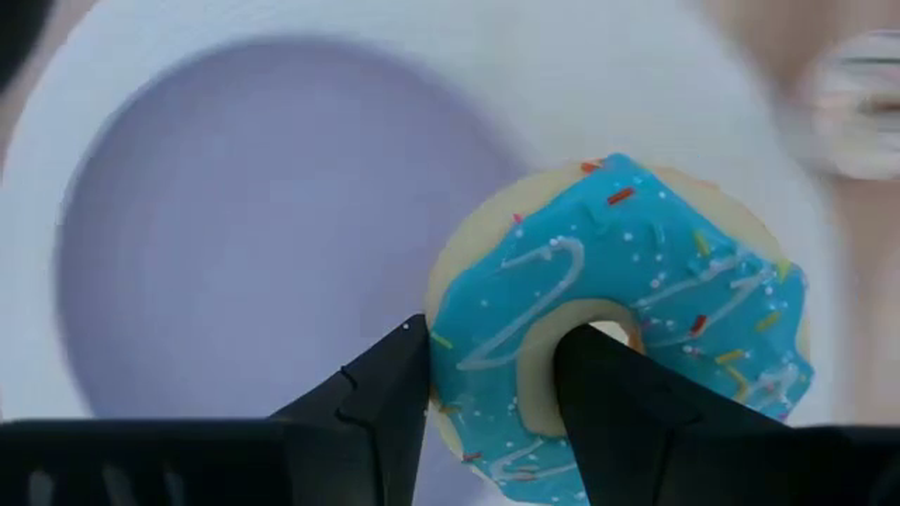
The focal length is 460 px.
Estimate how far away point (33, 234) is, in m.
0.194
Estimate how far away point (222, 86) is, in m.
0.179
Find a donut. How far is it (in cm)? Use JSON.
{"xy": [613, 241], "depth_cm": 7.6}
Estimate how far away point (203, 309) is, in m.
0.185
